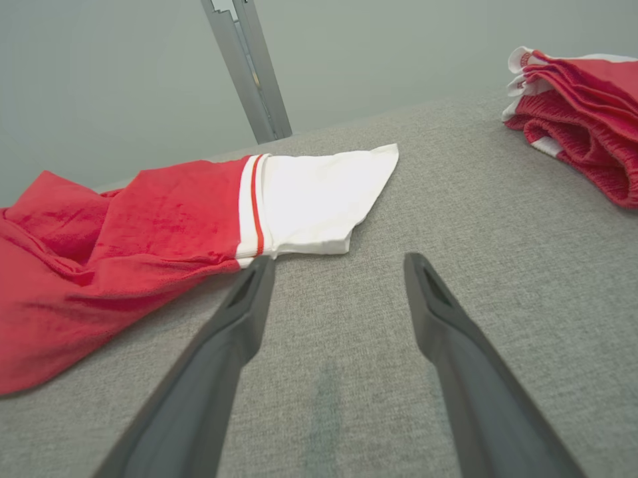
| camera-nearest of point 551,141 and point 259,51 | point 551,141 |
| point 573,405 depth value | 11.7 cm |
| point 550,368 or point 546,78 farther away | point 546,78 |
| point 354,397 camera distance | 13.6 cm |
